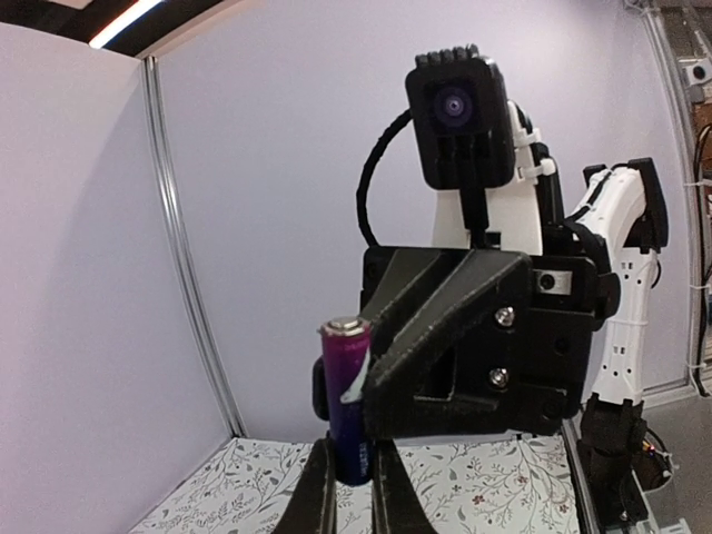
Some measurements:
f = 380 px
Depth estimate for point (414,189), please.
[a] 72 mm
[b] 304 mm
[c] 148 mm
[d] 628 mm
[d]

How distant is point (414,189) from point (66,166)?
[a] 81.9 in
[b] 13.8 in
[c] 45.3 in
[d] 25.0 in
[d]

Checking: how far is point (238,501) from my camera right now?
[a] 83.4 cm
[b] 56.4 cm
[b]

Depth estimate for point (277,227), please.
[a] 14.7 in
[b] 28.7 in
[b]

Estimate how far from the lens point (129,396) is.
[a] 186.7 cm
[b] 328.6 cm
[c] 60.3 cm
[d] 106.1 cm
[c]

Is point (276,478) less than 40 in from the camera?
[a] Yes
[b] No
[a]

